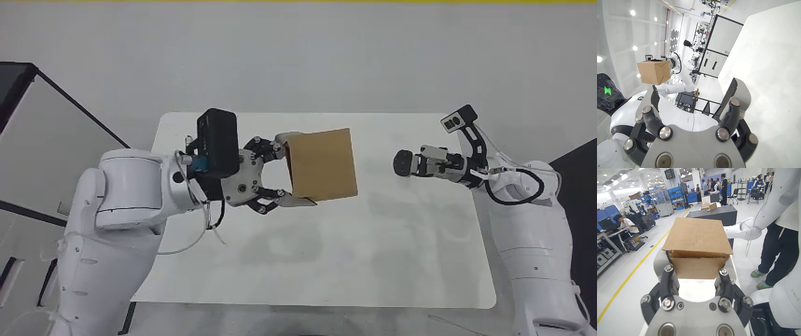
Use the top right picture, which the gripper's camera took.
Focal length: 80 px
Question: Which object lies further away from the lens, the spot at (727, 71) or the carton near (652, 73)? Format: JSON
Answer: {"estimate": "spot at (727, 71)"}

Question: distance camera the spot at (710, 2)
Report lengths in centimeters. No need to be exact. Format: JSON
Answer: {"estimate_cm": 426}

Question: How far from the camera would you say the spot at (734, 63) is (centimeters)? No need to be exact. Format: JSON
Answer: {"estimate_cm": 58}

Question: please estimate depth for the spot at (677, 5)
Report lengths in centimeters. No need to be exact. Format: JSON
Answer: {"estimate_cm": 521}

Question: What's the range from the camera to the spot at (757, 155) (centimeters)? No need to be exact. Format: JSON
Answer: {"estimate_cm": 24}

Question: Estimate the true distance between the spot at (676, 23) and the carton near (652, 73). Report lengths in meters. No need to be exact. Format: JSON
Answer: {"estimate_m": 7.22}

